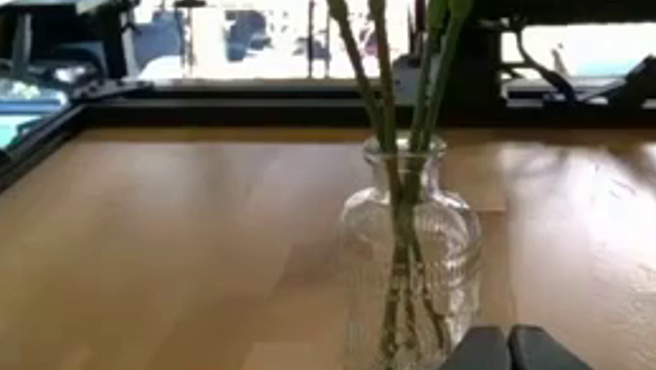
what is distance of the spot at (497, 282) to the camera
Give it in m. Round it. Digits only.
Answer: 0.49
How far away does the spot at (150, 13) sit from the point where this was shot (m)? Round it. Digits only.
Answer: 2.68
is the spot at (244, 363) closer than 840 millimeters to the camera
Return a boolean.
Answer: true
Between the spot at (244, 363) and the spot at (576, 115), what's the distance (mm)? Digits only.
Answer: 449
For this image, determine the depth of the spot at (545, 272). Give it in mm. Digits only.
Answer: 494
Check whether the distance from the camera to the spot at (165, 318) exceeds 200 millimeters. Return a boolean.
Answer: true
